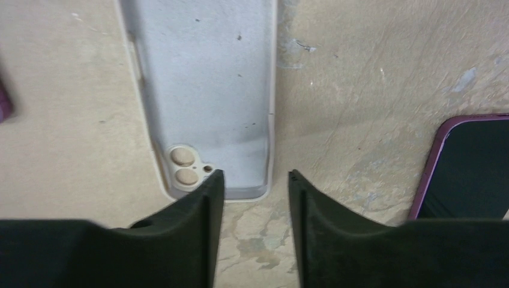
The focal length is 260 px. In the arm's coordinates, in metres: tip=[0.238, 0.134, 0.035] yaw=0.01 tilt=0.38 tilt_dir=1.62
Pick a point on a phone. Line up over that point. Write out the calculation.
Phone: at (463, 185)
Where the gripper would land: (257, 149)
Offset right in the image ≈ 0.148 m
Offset up in the image ≈ -0.026 m
Image right, in the arm's axes = (cos(yaw), sin(yaw)) = (cos(0.01), sin(0.01)) = (1.000, 0.010)
Image up, in the arm's axes = (-sin(yaw), cos(yaw)) = (-0.010, 1.000)
Move = offset right · image right + offset up · image up = 0.148 · (1.000, 0.010) + (-0.026) · (-0.010, 1.000) = (0.148, -0.025) m
Target = tip + move = (0.238, 0.134) + (0.148, -0.025) = (0.386, 0.109) m
Length of the move = √(0.148² + (-0.025)²) = 0.150 m
Lined up before moving (within 0.02 m)? 0.150 ≥ 0.02, so no
